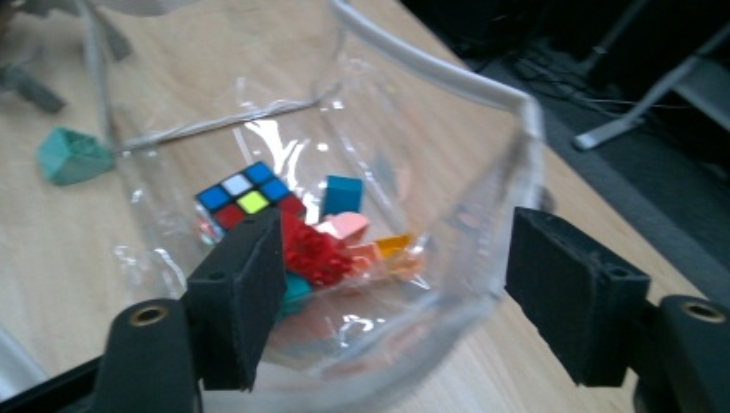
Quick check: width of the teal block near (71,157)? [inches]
roughly 1.9 inches
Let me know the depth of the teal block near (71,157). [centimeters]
roughly 27.1 centimeters
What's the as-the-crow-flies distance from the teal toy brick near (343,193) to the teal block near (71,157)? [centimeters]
roughly 20.2 centimeters
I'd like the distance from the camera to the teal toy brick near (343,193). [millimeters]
roughly 311 millimeters
